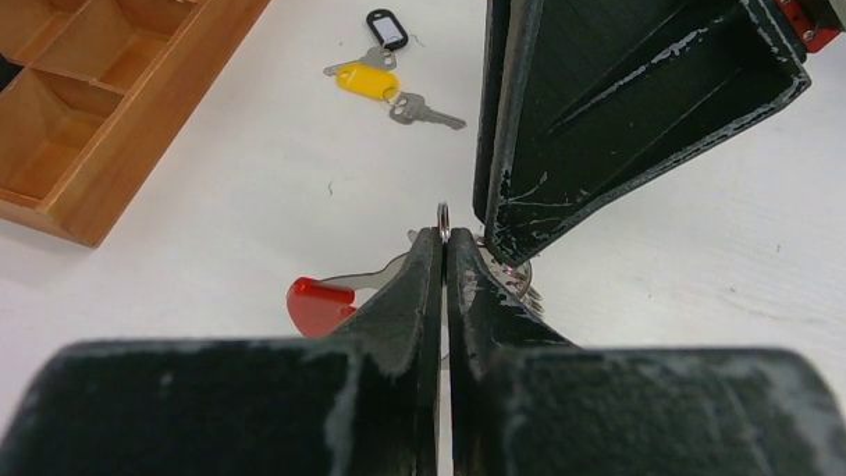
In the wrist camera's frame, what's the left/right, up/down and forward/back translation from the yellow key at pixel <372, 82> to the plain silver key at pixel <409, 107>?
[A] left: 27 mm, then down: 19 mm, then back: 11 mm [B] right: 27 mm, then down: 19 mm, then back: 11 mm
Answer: B
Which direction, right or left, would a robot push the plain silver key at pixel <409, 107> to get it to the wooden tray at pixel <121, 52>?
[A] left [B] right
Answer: A
